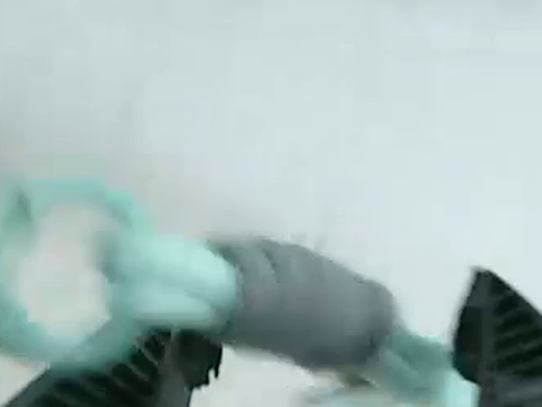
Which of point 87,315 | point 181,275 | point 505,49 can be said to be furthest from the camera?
point 505,49

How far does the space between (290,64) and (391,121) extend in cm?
5.6

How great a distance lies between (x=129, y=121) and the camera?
1.072 ft

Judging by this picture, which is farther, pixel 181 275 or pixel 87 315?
pixel 87 315

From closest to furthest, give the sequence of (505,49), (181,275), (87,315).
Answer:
(181,275) < (87,315) < (505,49)

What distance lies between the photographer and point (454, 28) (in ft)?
1.25

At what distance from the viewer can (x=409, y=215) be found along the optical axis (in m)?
0.33

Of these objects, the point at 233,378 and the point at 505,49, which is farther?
the point at 505,49

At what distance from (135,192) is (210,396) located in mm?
90

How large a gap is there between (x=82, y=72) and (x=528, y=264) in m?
0.22

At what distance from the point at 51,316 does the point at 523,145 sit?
0.23 meters

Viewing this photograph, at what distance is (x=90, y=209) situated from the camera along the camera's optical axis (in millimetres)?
308

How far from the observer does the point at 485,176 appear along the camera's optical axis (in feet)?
1.13

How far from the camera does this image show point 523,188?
1.137 feet

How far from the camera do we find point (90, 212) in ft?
1.01

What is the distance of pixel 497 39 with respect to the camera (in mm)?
381

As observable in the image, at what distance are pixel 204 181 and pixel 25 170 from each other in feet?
0.25

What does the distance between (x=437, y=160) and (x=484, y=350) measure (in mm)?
244

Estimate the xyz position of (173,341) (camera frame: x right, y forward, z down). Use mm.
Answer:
(-15, 114, 21)

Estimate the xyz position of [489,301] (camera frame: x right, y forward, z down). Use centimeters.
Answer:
(3.6, 12.1, 1.6)

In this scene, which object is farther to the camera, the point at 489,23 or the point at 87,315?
the point at 489,23

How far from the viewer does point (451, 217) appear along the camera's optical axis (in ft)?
1.10

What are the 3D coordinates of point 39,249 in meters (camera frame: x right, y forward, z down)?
(-0.093, 0.297, 0.019)
